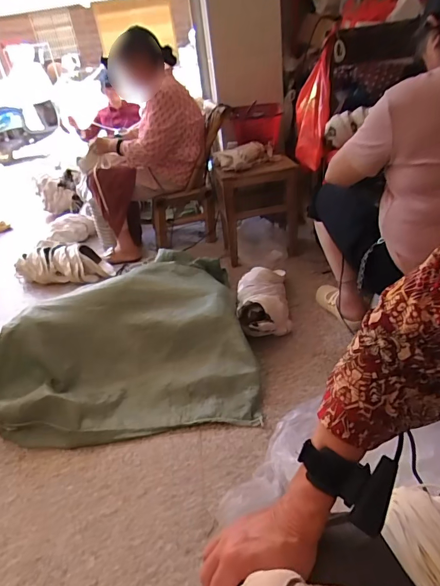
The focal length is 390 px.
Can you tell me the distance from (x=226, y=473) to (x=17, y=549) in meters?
0.48

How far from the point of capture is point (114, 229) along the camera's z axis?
1.85m

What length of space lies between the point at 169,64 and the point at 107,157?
0.52 m

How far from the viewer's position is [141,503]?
90.6 centimetres

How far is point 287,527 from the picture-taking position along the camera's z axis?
0.36 metres

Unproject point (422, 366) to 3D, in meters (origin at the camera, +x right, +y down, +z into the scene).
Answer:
(0.177, 0.065, 0.345)

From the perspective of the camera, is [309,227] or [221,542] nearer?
[221,542]

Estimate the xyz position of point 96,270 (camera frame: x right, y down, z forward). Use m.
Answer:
(-0.564, -0.104, 1.803)

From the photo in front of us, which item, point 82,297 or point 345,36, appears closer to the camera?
point 82,297

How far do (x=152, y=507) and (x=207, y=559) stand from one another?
1.835 ft

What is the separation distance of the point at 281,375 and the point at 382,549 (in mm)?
817

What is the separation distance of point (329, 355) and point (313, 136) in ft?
2.85

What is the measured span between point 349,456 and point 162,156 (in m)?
1.60

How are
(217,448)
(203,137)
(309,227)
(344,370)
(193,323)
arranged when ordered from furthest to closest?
(309,227), (203,137), (193,323), (217,448), (344,370)

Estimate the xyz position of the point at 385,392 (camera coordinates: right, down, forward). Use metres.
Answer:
(0.151, 0.091, 0.360)

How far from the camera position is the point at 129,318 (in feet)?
4.08

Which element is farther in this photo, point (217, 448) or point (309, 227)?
point (309, 227)

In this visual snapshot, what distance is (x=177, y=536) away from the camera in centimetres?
83.8

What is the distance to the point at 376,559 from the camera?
363 mm

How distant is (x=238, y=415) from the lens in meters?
1.06

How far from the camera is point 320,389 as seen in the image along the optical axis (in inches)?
43.84

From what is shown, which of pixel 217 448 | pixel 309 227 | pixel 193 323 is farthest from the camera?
pixel 309 227

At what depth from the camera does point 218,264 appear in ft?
5.16
